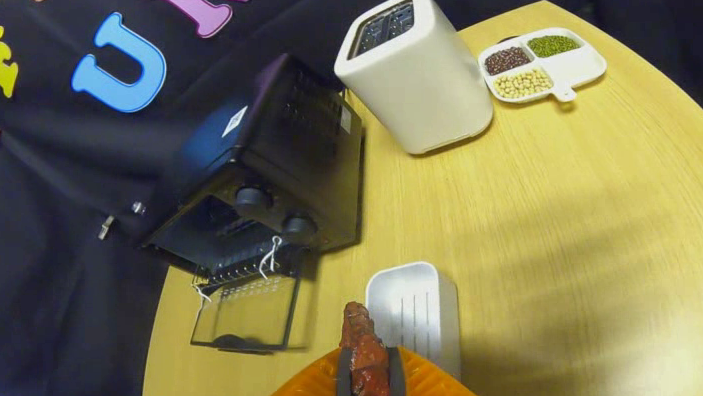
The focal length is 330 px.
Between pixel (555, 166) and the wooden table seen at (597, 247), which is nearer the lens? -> The wooden table seen at (597, 247).
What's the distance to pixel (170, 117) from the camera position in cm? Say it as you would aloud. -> Eighty-two centimetres.
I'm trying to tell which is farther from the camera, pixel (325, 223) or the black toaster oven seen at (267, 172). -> Pixel (325, 223).
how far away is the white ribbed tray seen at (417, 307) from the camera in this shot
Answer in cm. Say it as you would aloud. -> Twenty-six centimetres.
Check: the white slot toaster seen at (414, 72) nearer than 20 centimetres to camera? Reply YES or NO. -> NO.
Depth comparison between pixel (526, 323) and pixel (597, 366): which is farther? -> Pixel (526, 323).
